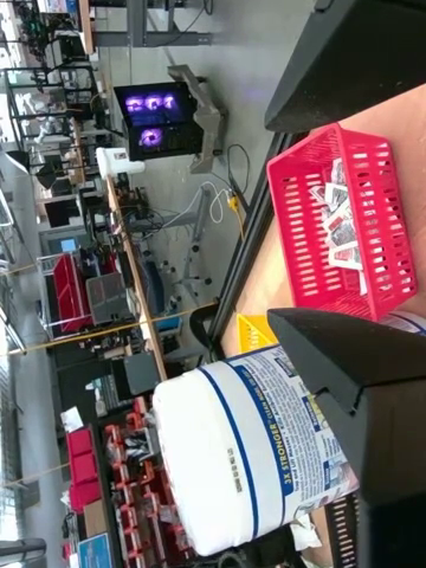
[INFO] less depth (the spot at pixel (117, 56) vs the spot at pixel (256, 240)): spot at pixel (256, 240)
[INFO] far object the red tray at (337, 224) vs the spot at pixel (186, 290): spot at pixel (186, 290)
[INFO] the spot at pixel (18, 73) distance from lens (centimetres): 432
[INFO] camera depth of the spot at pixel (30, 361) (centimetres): 453
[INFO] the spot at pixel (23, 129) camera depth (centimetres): 447
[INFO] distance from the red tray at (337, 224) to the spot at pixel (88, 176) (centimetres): 477
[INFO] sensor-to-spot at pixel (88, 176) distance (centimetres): 462
